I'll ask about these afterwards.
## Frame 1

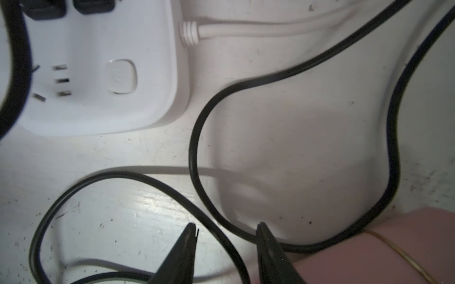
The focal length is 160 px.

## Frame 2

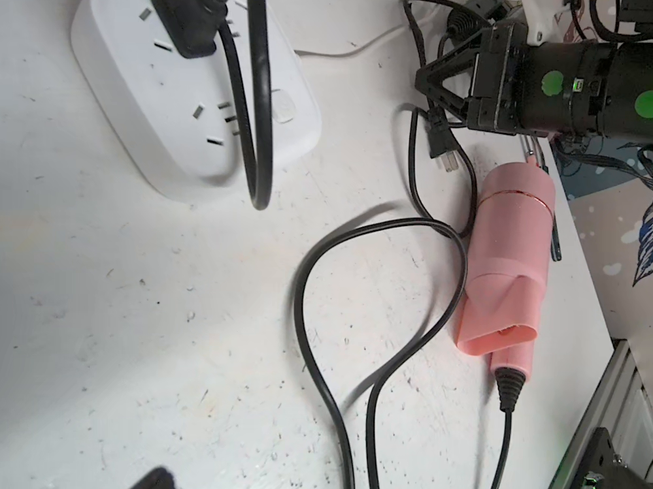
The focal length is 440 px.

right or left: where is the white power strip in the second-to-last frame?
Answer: Left
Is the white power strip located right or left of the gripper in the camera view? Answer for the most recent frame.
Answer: Left
